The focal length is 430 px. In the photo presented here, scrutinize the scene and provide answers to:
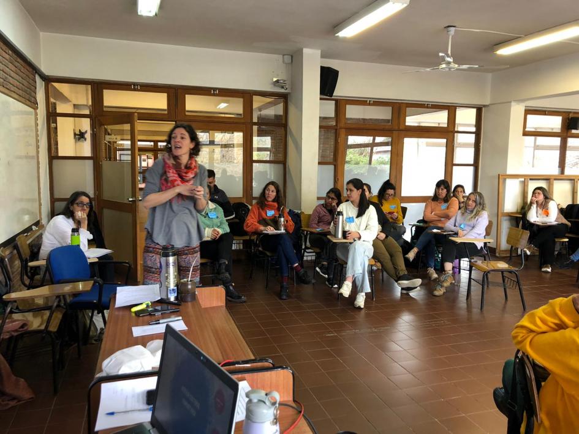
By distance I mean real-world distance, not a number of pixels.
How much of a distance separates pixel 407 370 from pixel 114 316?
2.18m

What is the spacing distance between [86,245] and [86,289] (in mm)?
1341

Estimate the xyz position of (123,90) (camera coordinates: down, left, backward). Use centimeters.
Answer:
(-185, 242, -626)

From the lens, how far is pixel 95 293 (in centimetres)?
336

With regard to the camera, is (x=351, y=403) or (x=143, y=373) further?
(x=351, y=403)

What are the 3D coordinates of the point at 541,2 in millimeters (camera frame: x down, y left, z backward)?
(-2276, -2679, -4559)

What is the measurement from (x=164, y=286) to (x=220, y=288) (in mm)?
296

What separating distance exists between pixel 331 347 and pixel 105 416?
8.35 ft

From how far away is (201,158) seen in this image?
6.68m

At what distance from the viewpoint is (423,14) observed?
194 inches

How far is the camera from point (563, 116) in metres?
8.41

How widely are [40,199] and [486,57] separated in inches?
270

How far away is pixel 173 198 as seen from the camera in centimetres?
255

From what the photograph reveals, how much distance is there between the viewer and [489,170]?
806cm

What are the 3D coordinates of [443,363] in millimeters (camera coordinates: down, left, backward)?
(1137, -1189, -3320)

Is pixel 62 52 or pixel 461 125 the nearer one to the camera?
pixel 62 52

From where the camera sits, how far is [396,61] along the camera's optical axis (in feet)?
23.3

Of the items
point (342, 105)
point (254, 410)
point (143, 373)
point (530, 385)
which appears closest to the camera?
point (254, 410)

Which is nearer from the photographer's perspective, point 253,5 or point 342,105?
point 253,5

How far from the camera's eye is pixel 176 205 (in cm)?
254

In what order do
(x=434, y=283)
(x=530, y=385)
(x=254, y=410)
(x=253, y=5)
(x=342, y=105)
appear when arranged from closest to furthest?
(x=254, y=410) → (x=530, y=385) → (x=253, y=5) → (x=434, y=283) → (x=342, y=105)

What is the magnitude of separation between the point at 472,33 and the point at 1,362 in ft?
20.0

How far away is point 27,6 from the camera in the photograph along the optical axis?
4.76m
